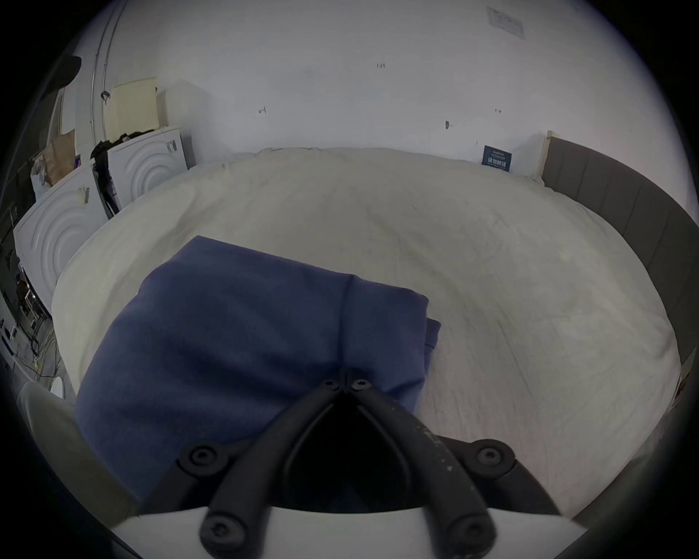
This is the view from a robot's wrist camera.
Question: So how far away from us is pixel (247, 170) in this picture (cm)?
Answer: 50.5

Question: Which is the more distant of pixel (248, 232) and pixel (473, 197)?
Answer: pixel (473, 197)

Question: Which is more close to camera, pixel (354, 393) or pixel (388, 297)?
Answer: pixel (354, 393)

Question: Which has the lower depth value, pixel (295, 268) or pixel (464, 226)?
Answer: pixel (295, 268)

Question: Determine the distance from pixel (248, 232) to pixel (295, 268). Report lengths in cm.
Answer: 14.9

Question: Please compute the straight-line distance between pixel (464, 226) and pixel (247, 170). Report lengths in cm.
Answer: 58.0

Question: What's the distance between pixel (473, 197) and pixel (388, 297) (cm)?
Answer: 36.0

